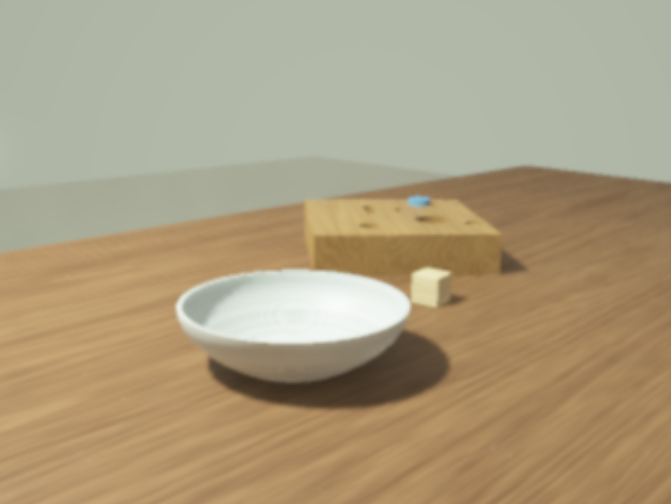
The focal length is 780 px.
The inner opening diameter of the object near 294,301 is 6.4 inches.
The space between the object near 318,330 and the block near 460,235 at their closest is 5.5 inches.
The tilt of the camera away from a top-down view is 76°.
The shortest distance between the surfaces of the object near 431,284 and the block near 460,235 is 2.6 inches.
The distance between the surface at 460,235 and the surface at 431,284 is 4.5 inches.
